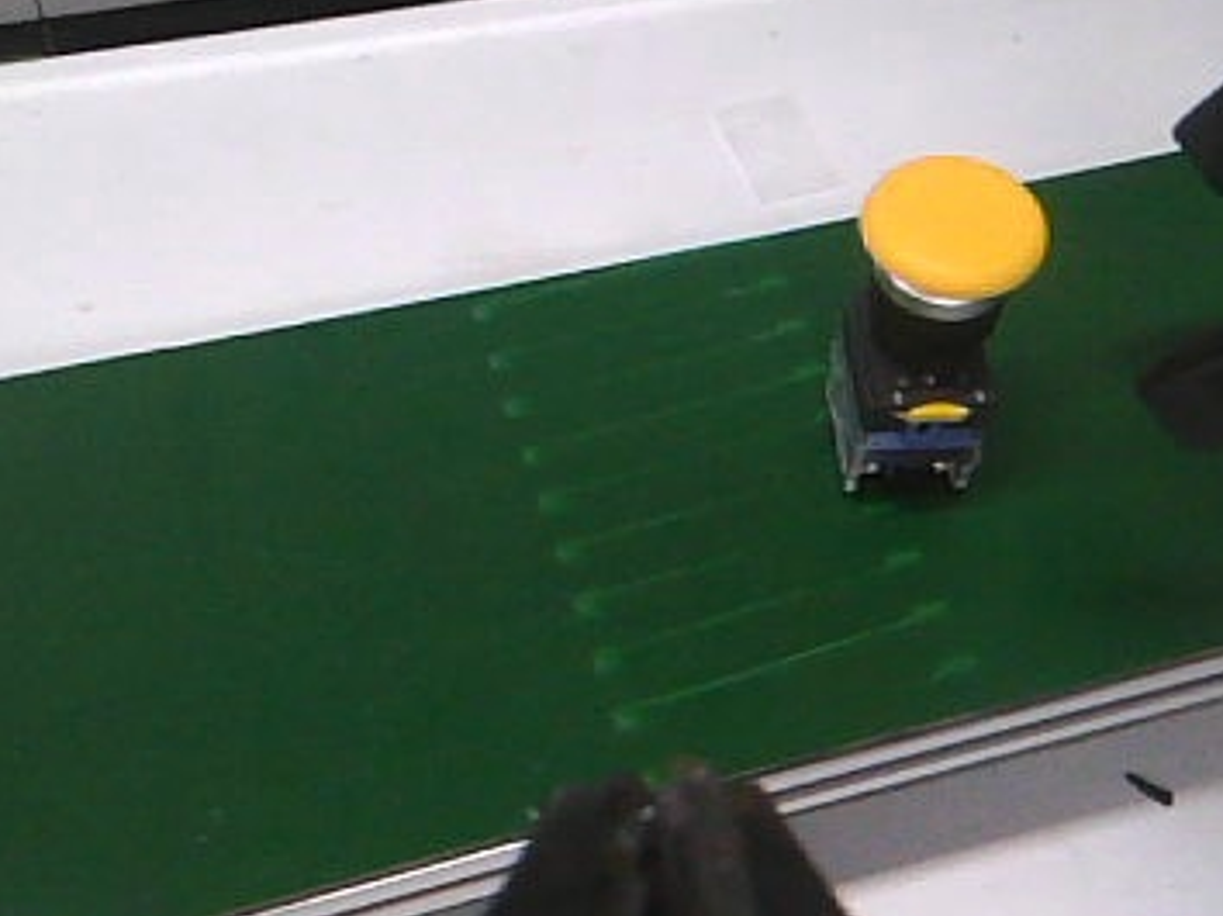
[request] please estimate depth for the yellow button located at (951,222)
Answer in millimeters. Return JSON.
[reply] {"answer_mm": 341}
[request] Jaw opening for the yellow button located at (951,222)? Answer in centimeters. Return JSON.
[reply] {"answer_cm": 3.7}
